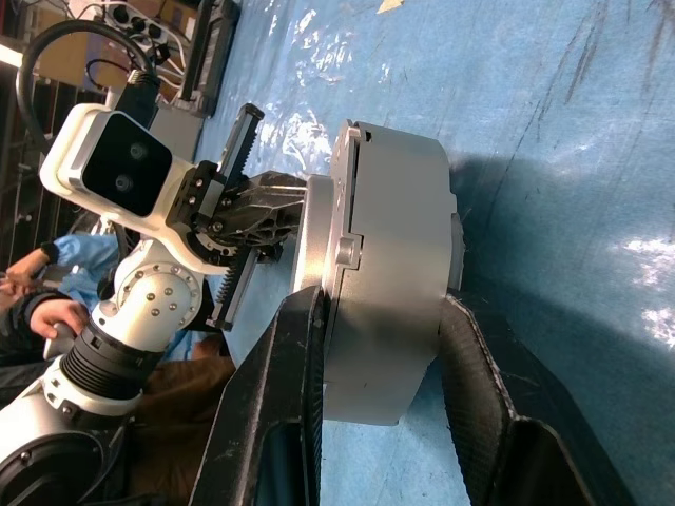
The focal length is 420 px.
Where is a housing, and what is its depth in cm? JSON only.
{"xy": [386, 268], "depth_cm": 9.0}
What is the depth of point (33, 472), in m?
0.261
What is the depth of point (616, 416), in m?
0.085
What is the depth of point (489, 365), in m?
0.067
